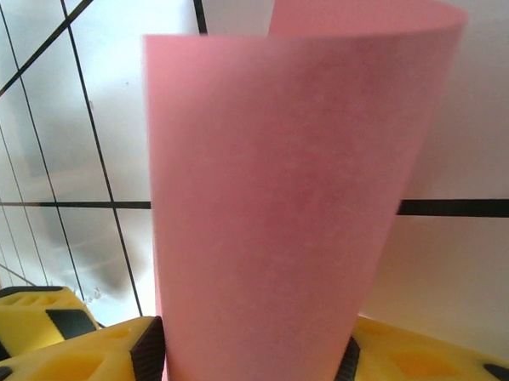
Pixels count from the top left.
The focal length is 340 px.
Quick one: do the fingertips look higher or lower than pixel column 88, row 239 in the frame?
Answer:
lower
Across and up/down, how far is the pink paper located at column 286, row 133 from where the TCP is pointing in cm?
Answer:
right: 0.5 cm, up: 6.0 cm
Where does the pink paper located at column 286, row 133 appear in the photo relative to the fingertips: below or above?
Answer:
above
